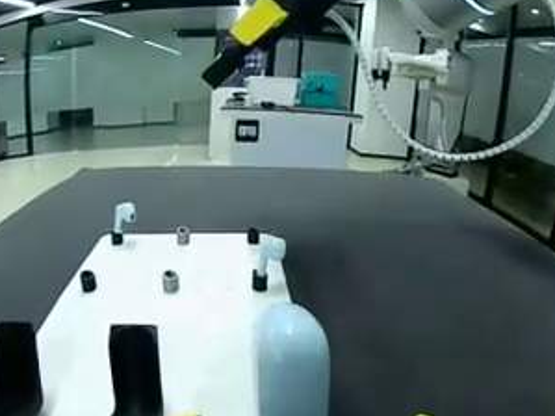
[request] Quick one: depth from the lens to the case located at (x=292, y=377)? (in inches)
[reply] 3.9
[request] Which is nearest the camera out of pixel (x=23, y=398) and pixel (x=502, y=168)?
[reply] pixel (x=23, y=398)
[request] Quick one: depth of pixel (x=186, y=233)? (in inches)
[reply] 12.9
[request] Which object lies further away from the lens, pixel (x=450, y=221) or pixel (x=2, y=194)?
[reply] pixel (x=2, y=194)
